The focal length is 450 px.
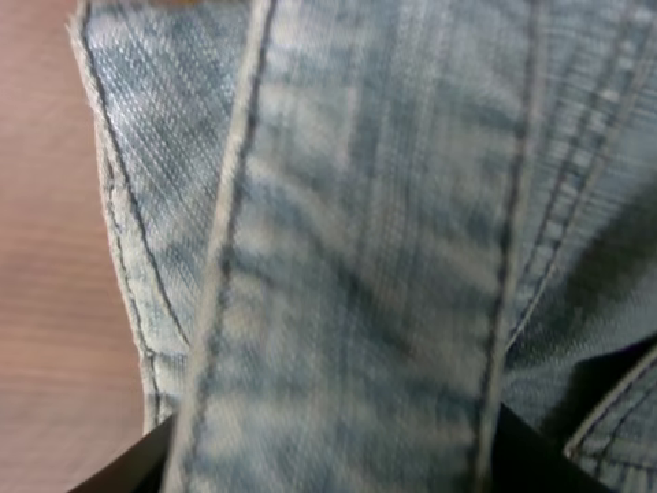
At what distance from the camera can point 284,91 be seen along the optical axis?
0.258 ft

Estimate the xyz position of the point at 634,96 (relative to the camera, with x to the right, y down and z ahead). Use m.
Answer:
(0.069, -0.034, 0.096)

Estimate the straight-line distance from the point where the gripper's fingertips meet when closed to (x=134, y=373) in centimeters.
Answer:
4.6

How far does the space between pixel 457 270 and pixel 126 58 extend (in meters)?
0.074

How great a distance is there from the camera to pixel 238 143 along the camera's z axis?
7.7cm

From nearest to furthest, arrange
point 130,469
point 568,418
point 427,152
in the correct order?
point 130,469
point 427,152
point 568,418

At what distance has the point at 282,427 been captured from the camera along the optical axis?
6.3 centimetres

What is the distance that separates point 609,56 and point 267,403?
0.101 metres

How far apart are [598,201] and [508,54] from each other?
3.8 cm

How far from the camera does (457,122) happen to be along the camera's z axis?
0.278ft

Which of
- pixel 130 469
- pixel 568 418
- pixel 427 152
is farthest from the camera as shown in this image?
pixel 568 418

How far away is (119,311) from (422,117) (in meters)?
0.074

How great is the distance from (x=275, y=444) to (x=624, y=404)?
8.9 cm

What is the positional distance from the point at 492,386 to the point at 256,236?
4.6 centimetres

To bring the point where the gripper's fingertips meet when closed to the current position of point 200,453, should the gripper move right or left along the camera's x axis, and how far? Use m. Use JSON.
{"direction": "left", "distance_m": 0.022}

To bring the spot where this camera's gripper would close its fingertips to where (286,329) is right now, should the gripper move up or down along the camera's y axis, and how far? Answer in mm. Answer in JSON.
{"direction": "up", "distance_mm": 21}

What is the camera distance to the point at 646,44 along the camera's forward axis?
95mm

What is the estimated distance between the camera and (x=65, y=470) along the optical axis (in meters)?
0.101

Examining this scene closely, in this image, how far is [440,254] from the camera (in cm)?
7.7

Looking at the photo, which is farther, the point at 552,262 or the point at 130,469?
the point at 552,262

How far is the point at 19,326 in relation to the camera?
9.6cm

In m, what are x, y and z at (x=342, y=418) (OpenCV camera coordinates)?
(0.002, 0.025, 0.064)

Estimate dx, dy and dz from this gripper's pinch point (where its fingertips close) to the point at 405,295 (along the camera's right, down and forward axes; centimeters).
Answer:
(0.9, -2.6, -2.2)

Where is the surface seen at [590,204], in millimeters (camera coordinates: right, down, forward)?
(59, -9, 96)

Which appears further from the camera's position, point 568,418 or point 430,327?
point 568,418

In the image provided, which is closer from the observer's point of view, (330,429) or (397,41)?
(330,429)

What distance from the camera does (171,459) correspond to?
0.214ft
